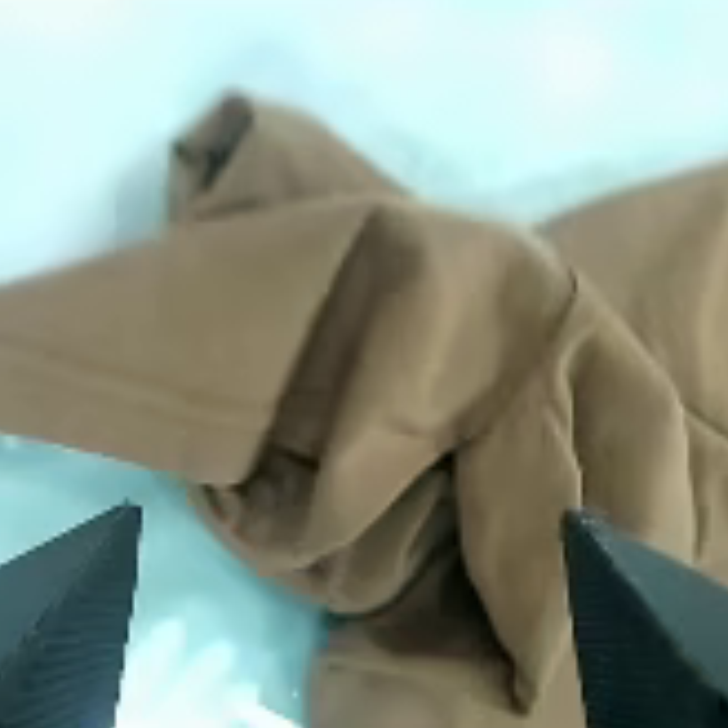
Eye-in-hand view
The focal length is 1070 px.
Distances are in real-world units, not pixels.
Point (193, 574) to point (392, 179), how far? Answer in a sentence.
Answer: distance from point (193, 574) to point (392, 179) is roughly 131 millimeters
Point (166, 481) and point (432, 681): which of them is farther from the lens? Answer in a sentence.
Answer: Of point (166, 481) and point (432, 681), the one with the larger depth is point (432, 681).
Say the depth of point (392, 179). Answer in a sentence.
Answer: The photo places point (392, 179) at a depth of 320 millimeters.
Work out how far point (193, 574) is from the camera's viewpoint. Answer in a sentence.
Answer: The distance from the camera to point (193, 574) comes out to 312 millimeters.
